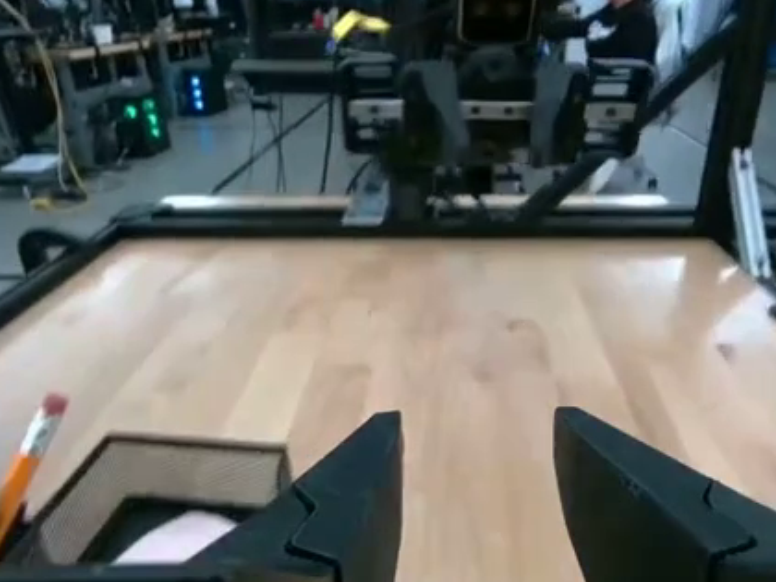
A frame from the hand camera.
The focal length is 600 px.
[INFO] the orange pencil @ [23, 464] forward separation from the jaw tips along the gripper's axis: 2.7 in
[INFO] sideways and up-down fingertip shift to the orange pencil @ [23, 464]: left by 5.4 in, down by 2.1 in
